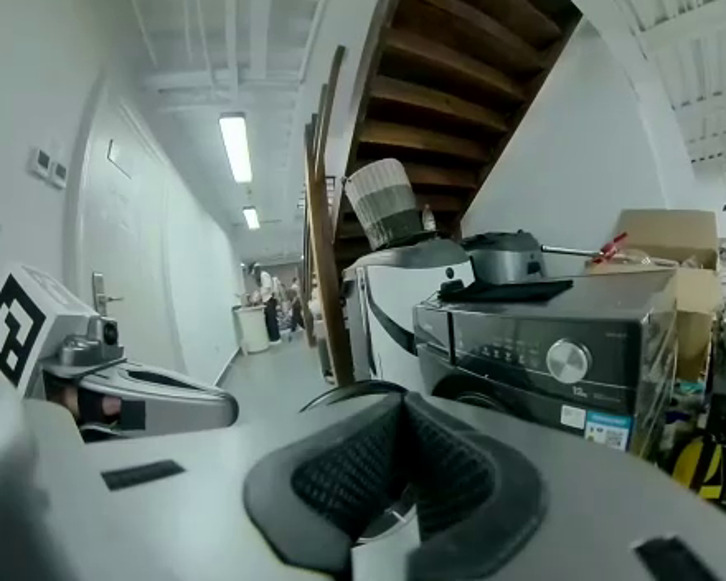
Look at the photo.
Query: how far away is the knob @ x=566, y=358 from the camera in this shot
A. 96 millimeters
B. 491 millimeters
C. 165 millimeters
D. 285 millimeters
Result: D
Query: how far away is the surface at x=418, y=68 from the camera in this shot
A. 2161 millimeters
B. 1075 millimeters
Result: B
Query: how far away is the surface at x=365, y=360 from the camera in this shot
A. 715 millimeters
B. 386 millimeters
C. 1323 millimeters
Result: C
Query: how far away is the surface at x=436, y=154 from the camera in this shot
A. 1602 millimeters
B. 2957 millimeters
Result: A
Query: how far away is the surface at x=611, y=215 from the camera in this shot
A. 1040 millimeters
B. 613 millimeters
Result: A
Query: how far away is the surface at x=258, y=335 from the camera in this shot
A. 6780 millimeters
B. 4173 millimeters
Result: B
